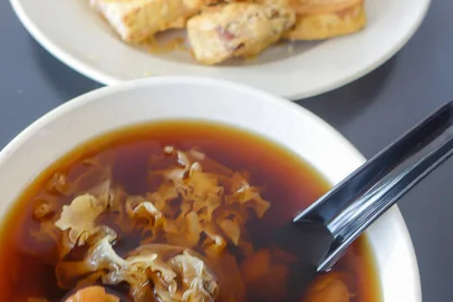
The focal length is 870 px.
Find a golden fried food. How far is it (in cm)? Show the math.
Location: (237, 30)
Endpoints: (190, 41), (294, 17)
Size in pixels = √((294 − 190)² + (41 − 17)²) = 107 px
True size ≈ 4.3 cm
Distance from the camera = focal length × true size / size in pixels = 870 × 4.3 / 107 = 35.0 cm
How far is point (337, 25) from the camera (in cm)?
36.0
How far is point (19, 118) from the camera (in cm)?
34.6
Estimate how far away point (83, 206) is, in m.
0.278
